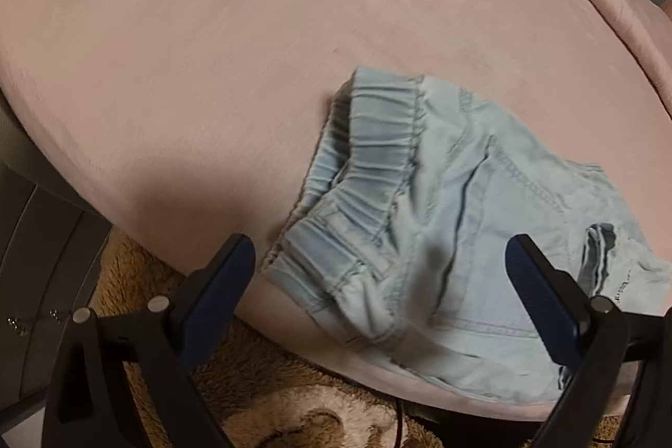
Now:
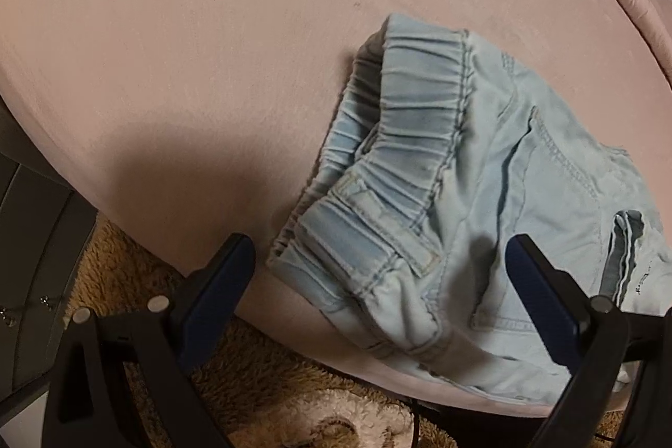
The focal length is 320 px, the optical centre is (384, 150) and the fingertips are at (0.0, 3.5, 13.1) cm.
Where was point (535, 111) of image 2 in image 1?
[492, 139]
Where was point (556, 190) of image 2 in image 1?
[518, 208]
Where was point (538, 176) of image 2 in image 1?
[497, 196]
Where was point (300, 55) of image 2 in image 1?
[286, 99]
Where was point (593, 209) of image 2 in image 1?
[558, 224]
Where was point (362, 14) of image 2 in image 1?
[340, 60]
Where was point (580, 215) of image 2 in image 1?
[544, 229]
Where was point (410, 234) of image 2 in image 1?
[371, 246]
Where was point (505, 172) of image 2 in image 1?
[463, 194]
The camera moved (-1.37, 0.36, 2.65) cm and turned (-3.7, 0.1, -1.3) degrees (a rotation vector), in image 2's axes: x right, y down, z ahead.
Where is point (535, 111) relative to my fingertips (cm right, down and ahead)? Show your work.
Match in image 1: (492, 139)
Lens distortion: too large to triangulate
Estimated depth: about 14.5 cm
Right of the camera: about 7.4 cm
Down from the camera: about -2.0 cm
From the fingertips = (right, down, depth) - fingertips = (7.4, -2.0, 14.5) - (0.0, 3.5, 13.1) = (7.4, -5.5, 1.4) cm
Between the fingers? no
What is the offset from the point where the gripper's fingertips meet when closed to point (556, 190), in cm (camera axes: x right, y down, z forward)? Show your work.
Match in image 1: (518, 208)
Lens distortion: too large to triangulate
Estimated depth: about 15.7 cm
Right of the camera: about 9.5 cm
Down from the camera: about 2.2 cm
From the fingertips = (right, down, depth) - fingertips = (9.5, 2.2, 15.7) - (0.0, 3.5, 13.1) = (9.5, -1.3, 2.6) cm
Between the fingers? no
